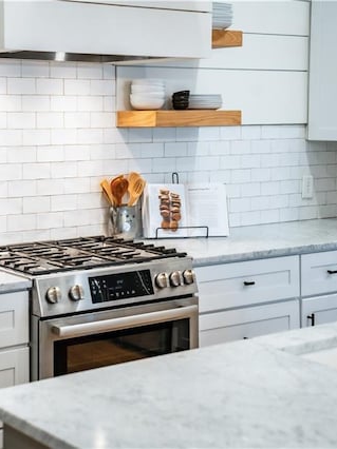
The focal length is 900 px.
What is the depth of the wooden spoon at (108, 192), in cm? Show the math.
Edges: (104, 178), (110, 206)
Physical size across the view ≈ 13.3 cm
Size in the image = √((110 − 104)² + (206 − 178)²) = 29 px
Depth = focal length × physical size ÷ size in the image = 900 × 13.3 ÷ 29 = 412.8 cm
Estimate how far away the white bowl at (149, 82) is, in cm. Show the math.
Edges: (131, 81), (164, 82)
Physical size across the view ≈ 15.3 cm
Size in the image = √((164 − 131)² + (82 − 81)²) = 33 px
Depth = focal length × physical size ÷ size in the image = 900 × 15.3 ÷ 33 = 417.3 cm
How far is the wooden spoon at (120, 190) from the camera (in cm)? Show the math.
Edges: (116, 176), (121, 204)
Physical size across the view ≈ 13.3 cm
Size in the image = √((121 − 116)² + (204 − 176)²) = 28 px
Depth = focal length × physical size ÷ size in the image = 900 × 13.3 ÷ 28 = 427.5 cm
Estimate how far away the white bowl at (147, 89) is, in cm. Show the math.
Edges: (130, 88), (165, 89)
Physical size across the view ≈ 16.0 cm
Size in the image = √((165 − 130)² + (89 − 88)²) = 35 px
Depth = focal length × physical size ÷ size in the image = 900 × 16.0 ÷ 35 = 411.4 cm
